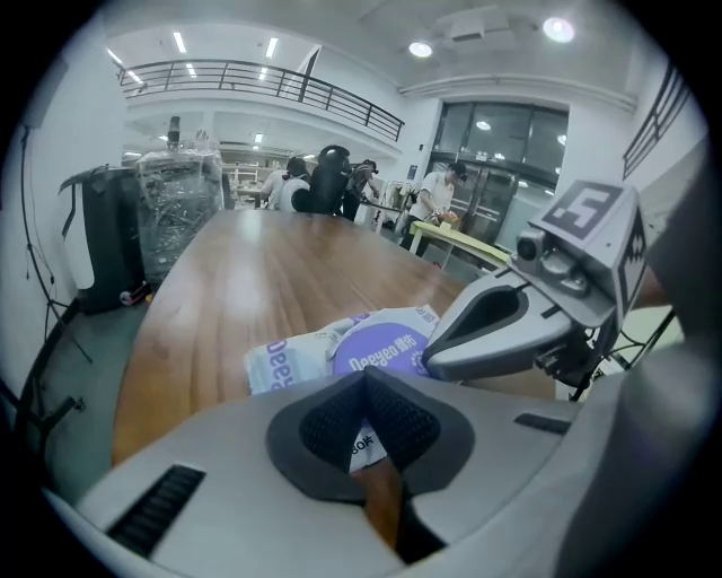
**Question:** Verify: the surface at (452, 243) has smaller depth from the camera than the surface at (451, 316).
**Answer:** nope

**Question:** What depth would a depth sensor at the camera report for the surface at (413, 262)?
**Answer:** 46.0 cm

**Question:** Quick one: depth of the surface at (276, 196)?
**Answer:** 106.7 cm

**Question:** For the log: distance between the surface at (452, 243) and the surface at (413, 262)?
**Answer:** 105.2 cm

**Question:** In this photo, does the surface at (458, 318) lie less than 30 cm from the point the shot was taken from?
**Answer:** yep

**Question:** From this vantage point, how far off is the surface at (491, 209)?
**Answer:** 325.2 cm

